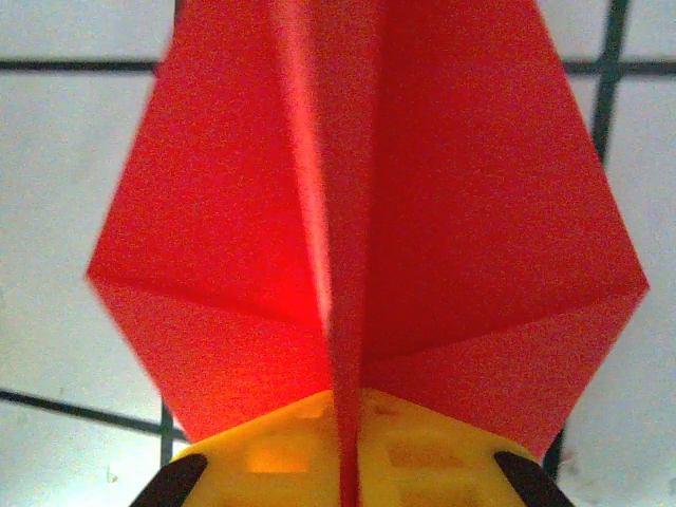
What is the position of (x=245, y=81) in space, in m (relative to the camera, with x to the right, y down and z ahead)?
(-0.020, -0.038, 0.091)

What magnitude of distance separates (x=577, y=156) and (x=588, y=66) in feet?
0.063

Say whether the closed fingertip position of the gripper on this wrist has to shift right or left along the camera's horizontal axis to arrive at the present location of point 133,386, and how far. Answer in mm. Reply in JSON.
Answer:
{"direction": "left", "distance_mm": 61}

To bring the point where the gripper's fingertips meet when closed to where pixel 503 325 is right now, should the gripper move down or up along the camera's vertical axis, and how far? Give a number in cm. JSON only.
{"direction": "up", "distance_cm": 2.0}

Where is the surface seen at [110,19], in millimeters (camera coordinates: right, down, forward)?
(-60, -63, 110)

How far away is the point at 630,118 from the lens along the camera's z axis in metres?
0.085

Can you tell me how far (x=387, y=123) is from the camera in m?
0.088

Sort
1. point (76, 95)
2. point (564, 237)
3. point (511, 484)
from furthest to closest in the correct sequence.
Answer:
point (76, 95) > point (564, 237) > point (511, 484)

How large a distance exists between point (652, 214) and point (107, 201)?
5.25 inches

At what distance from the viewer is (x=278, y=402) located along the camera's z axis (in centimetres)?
9.8

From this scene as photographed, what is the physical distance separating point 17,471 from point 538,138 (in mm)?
178

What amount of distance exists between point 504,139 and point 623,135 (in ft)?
0.082

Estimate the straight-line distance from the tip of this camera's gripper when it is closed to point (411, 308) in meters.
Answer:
0.027

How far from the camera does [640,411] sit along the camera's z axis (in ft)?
0.295

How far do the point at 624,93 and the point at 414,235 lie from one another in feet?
0.169

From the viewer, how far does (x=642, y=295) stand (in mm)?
87

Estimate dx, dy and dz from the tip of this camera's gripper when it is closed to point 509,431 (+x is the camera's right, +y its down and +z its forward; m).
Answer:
(0.037, 0.005, 0.002)

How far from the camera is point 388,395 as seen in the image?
8.4 cm

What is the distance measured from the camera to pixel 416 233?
0.291ft

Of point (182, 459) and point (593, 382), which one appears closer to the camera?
point (182, 459)

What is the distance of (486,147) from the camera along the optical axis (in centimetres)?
8.6

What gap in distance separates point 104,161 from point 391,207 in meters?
0.082

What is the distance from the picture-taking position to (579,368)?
90mm

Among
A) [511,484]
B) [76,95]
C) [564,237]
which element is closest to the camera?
[511,484]

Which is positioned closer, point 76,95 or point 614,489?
point 614,489

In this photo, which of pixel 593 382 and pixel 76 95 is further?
pixel 76 95

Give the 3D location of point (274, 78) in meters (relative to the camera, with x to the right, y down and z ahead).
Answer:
(-0.014, -0.039, 0.091)
